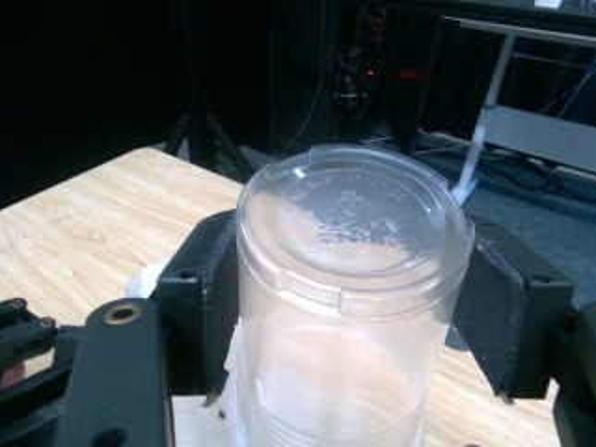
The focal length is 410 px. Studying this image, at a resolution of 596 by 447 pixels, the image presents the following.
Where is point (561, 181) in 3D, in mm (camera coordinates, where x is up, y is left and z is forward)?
(190, -1190, 1800)

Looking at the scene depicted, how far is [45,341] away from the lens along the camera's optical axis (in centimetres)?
22.5

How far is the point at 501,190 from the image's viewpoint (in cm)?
174.7

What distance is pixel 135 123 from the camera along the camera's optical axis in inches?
56.94

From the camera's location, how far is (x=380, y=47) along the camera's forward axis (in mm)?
1930

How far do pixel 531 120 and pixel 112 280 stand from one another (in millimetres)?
1487

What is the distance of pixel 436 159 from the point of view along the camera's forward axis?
1.94 meters

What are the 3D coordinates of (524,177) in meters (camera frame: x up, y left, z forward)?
(0.209, -1.036, 1.830)

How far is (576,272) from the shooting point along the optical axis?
1.35 m

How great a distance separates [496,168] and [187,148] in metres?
1.42

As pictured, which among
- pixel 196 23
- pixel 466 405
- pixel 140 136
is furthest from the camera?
pixel 140 136

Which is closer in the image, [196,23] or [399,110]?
[196,23]

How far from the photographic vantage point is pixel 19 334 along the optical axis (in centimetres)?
21.3

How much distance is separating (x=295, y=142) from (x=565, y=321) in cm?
159.5

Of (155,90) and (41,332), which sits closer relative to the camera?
(41,332)

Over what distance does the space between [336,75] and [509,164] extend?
975 millimetres

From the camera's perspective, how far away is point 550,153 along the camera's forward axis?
57.13 inches
